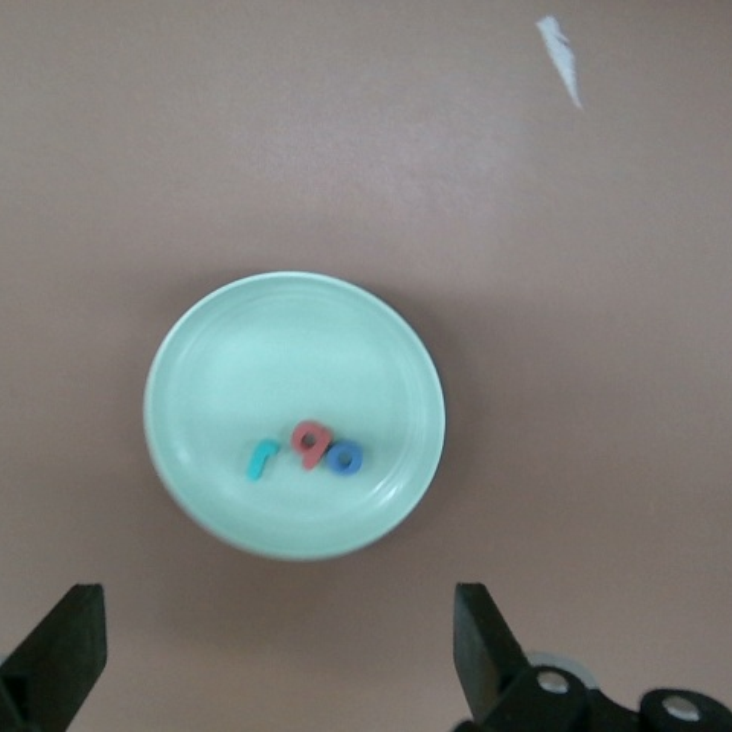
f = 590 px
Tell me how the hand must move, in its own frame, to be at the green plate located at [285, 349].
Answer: left 1.2 centimetres, then up 5.7 centimetres, then forward 23.8 centimetres
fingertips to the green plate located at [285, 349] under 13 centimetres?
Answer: no
